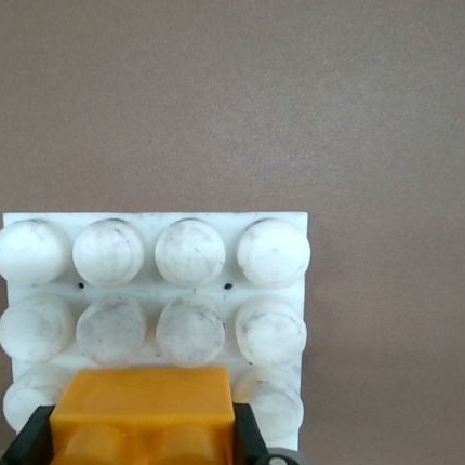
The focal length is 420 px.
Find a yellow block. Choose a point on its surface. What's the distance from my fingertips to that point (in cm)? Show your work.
Where the fingertips would meet: pixel (144, 422), depth ≈ 16.4 cm
Yellow block: pixel (147, 432), depth ≈ 13.5 cm
Forward = object depth − fingertip depth = 13.5 − 16.4 = -2.9 cm
Right of the fingertips ≈ 0.3 cm
Down from the fingertips ≈ -0.8 cm
Total distance = √(forward² + right² + down²) = √((-2.9)² + 0.3² + (-0.8)²) = 3.0 cm
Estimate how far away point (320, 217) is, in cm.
17.6
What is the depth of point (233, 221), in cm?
17.4
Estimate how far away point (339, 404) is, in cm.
18.7
